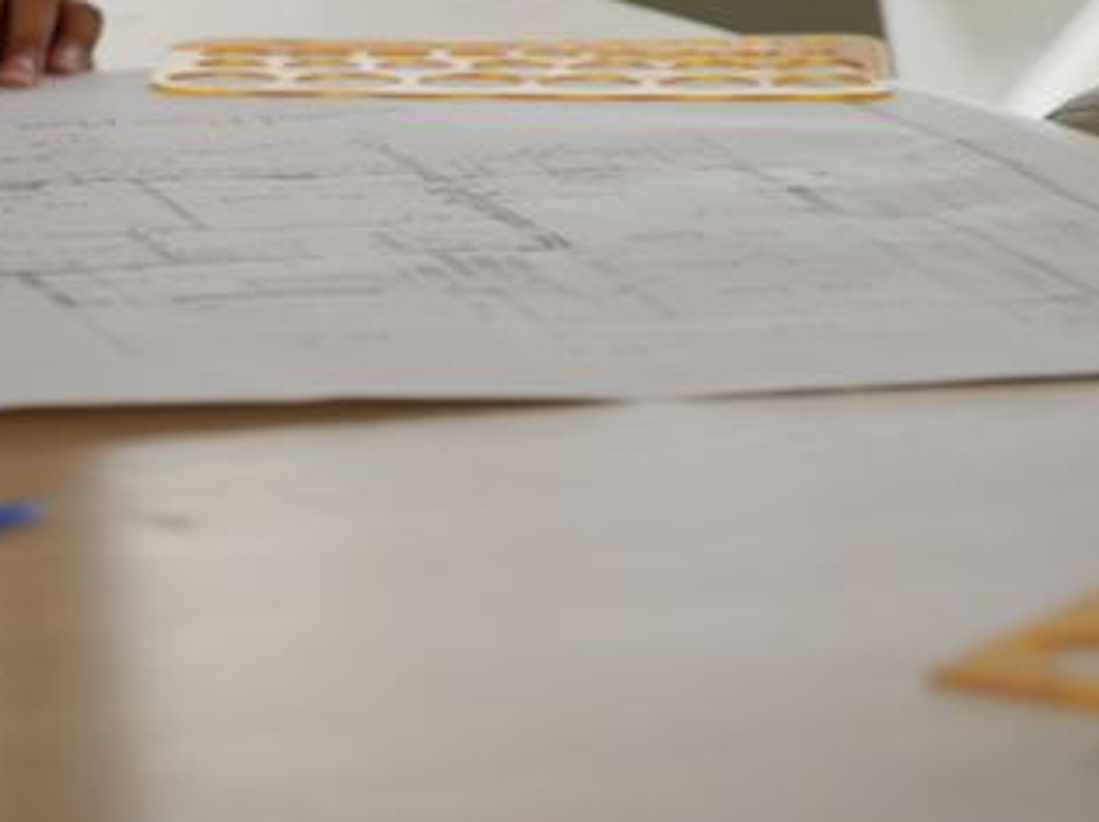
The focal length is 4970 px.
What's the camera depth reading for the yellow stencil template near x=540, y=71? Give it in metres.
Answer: about 1.63 metres
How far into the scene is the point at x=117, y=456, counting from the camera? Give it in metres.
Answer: about 1.19 metres
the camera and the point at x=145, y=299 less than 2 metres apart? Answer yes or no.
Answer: yes
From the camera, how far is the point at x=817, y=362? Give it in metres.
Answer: about 1.25 metres
